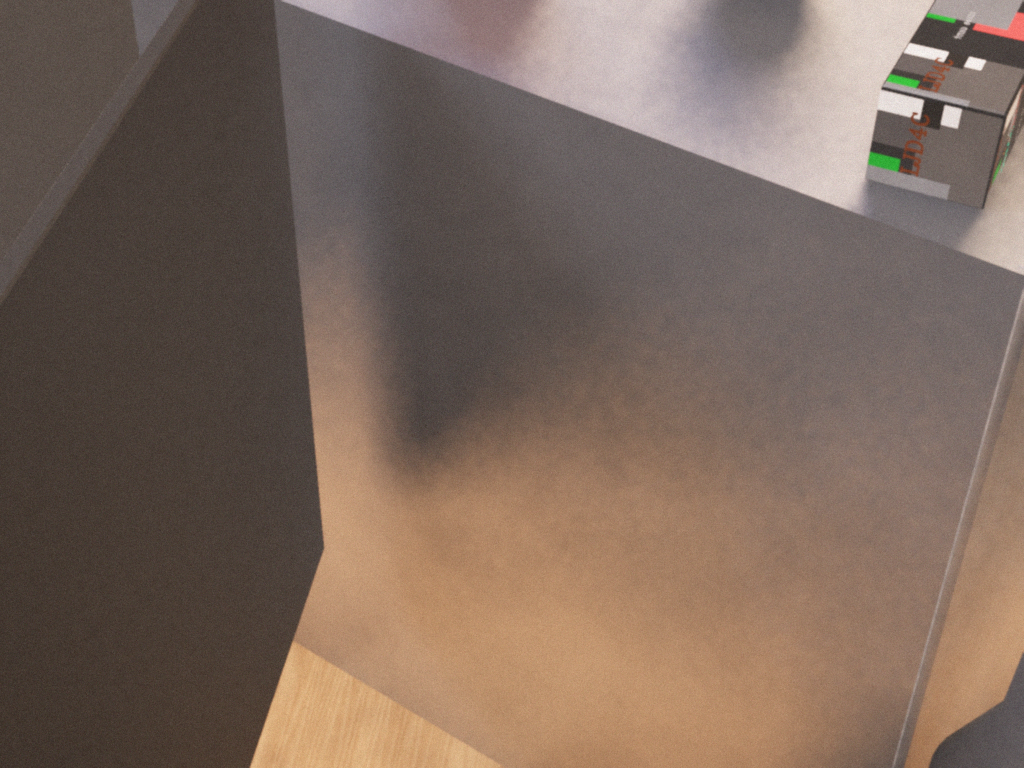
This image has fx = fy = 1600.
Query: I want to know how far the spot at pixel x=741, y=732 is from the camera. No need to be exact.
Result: Roughly 808 millimeters.
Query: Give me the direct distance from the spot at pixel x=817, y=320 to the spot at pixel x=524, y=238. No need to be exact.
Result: Roughly 143 millimeters.
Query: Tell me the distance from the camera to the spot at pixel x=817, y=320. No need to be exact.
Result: Roughly 635 millimeters.
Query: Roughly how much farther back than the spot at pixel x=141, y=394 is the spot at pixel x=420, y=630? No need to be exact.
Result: Roughly 368 millimeters.
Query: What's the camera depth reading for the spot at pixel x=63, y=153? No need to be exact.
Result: Roughly 3156 millimeters.
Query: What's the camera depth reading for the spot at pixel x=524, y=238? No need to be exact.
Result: Roughly 709 millimeters.
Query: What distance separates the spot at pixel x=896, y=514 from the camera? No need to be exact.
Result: Roughly 666 millimeters.
